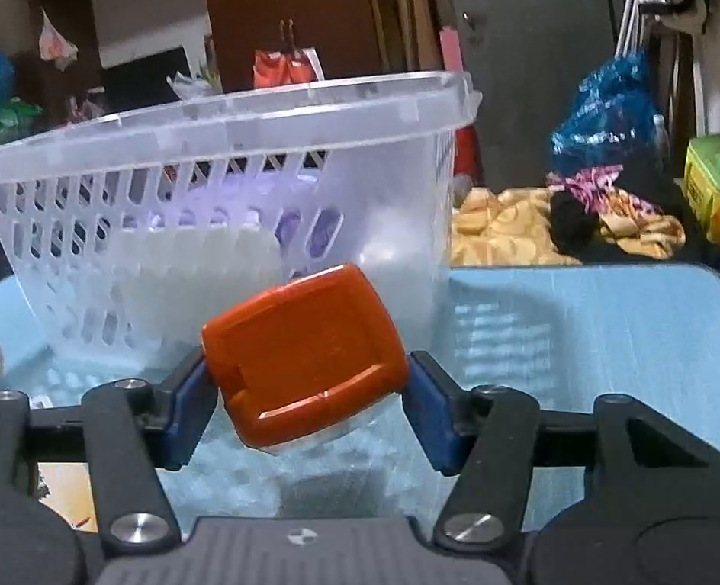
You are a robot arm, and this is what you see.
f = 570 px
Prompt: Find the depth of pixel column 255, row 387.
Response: 12.8 cm

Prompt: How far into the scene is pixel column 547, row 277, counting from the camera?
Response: 34.6 cm

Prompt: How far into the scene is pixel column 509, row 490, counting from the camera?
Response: 7.2 cm

